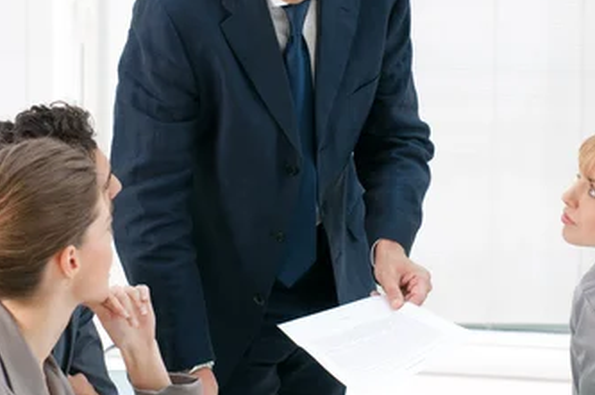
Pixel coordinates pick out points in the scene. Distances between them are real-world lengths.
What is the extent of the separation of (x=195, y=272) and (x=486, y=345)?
3.76 m

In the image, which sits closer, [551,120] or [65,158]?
[65,158]

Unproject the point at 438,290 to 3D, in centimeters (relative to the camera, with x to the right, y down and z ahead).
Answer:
(46, 30, 829)

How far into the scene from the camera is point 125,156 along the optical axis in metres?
4.58

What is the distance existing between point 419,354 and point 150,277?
571 mm

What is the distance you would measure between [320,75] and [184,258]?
48 centimetres

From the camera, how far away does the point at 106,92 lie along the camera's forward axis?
27.9ft

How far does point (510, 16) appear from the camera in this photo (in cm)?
810

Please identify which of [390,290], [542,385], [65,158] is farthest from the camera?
[542,385]

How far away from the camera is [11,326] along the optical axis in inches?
124

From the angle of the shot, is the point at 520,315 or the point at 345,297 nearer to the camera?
the point at 345,297

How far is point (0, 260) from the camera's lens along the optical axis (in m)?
3.15

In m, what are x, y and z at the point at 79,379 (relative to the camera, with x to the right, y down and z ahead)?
(-0.37, 0.31, 4.28)

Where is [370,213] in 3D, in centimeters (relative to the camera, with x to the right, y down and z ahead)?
(14, 3, 501)

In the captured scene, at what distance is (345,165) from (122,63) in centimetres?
51

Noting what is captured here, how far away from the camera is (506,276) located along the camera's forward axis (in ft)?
27.0

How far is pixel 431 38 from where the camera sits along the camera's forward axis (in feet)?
26.8

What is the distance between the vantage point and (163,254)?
448cm

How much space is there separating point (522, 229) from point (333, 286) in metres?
3.32

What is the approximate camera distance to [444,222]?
324 inches

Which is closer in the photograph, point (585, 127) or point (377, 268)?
point (377, 268)

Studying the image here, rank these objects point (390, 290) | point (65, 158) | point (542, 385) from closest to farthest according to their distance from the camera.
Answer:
point (65, 158) → point (390, 290) → point (542, 385)

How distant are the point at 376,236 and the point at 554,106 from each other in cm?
326
